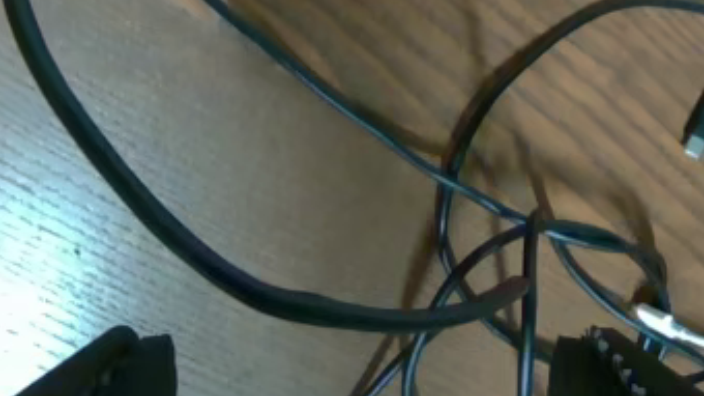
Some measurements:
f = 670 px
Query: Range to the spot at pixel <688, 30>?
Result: 284 millimetres
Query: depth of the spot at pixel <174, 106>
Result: 238 millimetres
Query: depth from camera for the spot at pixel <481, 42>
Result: 261 millimetres
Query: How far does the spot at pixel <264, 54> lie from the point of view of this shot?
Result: 242 millimetres
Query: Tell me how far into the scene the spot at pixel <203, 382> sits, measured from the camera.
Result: 265 millimetres
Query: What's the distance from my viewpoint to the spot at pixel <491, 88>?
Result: 267 millimetres
